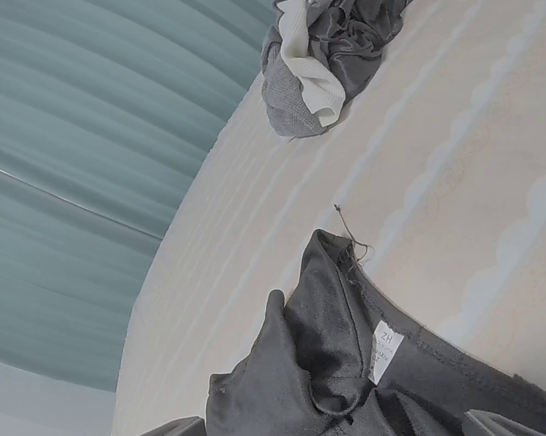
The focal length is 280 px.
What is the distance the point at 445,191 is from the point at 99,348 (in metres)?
2.499

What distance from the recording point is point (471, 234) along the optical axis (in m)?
0.123

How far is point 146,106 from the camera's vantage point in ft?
4.739

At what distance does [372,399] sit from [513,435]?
7.4 cm

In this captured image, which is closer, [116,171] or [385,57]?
[385,57]

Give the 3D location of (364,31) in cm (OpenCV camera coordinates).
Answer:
(9.8, -22.8, 30.5)

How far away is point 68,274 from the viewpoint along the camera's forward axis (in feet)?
5.439

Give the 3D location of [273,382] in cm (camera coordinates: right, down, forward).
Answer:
(-0.3, 10.3, 16.0)

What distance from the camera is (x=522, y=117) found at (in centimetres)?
12.3

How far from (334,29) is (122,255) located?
1811mm

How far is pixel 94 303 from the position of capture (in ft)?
5.844

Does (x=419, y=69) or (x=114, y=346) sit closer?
(x=419, y=69)

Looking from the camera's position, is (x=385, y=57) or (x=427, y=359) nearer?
(x=427, y=359)

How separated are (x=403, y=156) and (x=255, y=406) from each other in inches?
8.23

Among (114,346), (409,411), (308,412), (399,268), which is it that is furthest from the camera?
(114,346)

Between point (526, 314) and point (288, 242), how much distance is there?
0.215 metres

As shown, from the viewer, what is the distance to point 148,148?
1.530 metres

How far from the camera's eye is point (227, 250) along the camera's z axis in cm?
42.6

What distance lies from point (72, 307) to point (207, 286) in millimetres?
1904

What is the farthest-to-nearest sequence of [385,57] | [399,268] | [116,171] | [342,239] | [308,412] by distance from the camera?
1. [116,171]
2. [385,57]
3. [342,239]
4. [399,268]
5. [308,412]

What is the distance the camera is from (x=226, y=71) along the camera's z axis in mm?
1467

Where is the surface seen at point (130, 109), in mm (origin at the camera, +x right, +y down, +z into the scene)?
(-747, -583, 1428)

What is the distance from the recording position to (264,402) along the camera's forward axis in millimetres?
160
